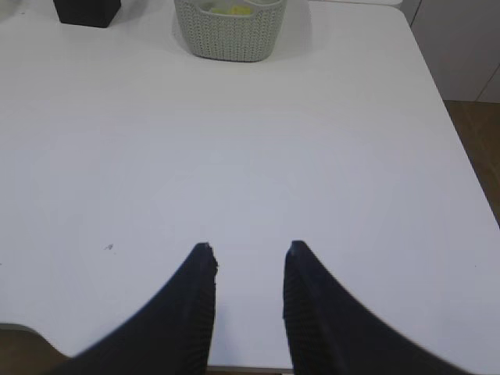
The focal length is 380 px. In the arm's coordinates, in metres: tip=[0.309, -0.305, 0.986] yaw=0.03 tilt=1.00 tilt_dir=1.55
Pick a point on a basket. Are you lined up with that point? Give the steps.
Basket: at (230, 35)
Where the gripper would land if lowered vertically: (226, 353)
Gap right in the image ≈ 0.003 m
Gap up in the image ≈ 0.385 m
Image right, in the arm's axes = (cos(yaw), sin(yaw)) = (cos(0.03), sin(0.03)) = (1.000, 0.030)
Image up, in the arm's axes = (-sin(yaw), cos(yaw)) = (-0.030, 1.000)
Move = gap right · image right + gap up · image up = 0.003 · (1.000, 0.030) + 0.385 · (-0.030, 1.000) = (-0.009, 0.385) m
New position = tip + move = (0.309, -0.305) + (-0.009, 0.385) = (0.300, 0.080) m
Distance to move = √((-0.009)² + 0.385²) = 0.385 m
Lined up (within 0.02 m)? 0.385 ≥ 0.02, so no
